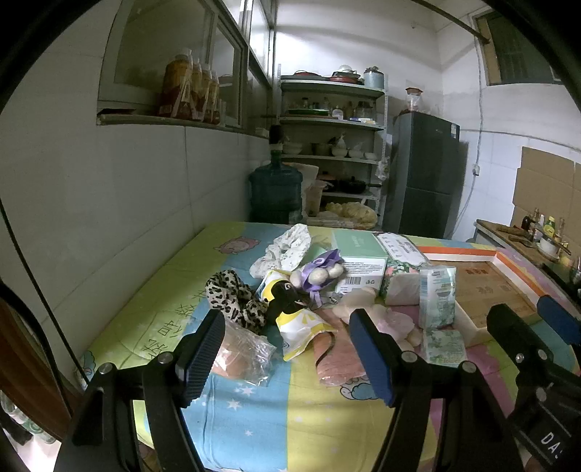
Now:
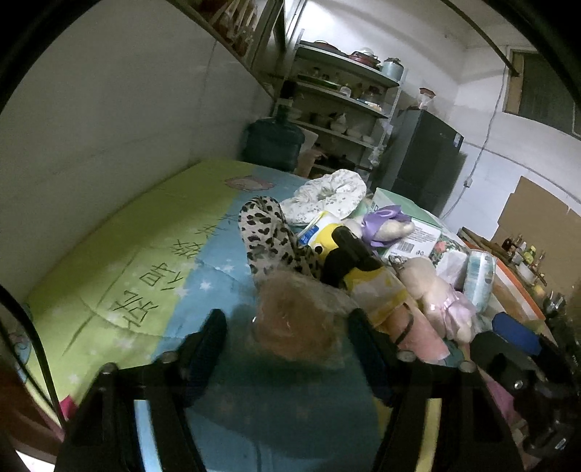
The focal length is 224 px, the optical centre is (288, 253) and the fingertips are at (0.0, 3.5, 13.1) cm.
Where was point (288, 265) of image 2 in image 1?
[235, 317]
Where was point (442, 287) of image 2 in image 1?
[376, 312]
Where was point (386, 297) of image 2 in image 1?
[303, 331]
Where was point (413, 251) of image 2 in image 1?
[362, 281]
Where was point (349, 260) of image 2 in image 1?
[280, 307]
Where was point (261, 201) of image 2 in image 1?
[220, 275]
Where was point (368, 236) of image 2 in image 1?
[303, 284]
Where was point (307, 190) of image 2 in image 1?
[271, 249]
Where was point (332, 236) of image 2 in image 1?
[271, 290]
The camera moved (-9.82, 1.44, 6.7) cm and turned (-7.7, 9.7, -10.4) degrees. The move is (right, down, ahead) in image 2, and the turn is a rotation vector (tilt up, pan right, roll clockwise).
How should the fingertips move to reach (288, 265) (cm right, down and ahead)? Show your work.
In image 1: (235, 317)
Lens distortion: small
Corrected for the turn = (235, 317) rotated by (7.7, -9.7, 10.4) degrees = (186, 274)
Parallax in x = 186 − 288 = -102 px
Pixels from centre = 186 − 288 = -102 px
Depth = (focal length × move right − pixels from centre × move ahead) / parallax = (224 × (-9.82) − (-102) × 6.7) / (-102) = (-2199.68 − (-683.4)) / (-102) = -1516.28 / (-102) = 14.9 cm
Right of the camera = (x − centre x) × depth / focal length = (288 − 288) × 14.9 / 224 = 0.0 cm
Down from the camera = (y − centre y) × depth / focal length = (265 − 253) × 14.9 / 224 = 0.8 cm
Offset = (right, down, depth) − fingertips = (0.0, 0.8, 14.9) − (0.0, 3.5, 13.1) = (0.0, -2.7, 1.8) cm
Between the fingers? no
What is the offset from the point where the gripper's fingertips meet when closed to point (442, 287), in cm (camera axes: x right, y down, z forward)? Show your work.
In image 1: (376, 312)
Lens distortion: too large to triangulate
Depth ≈ 16.5 cm
Right of the camera ≈ 13.9 cm
Down from the camera ≈ 3.0 cm
Offset = (right, down, depth) − fingertips = (13.9, 3.0, 16.5) − (0.0, 3.5, 13.1) = (13.9, -0.5, 3.4) cm
Between the fingers? no
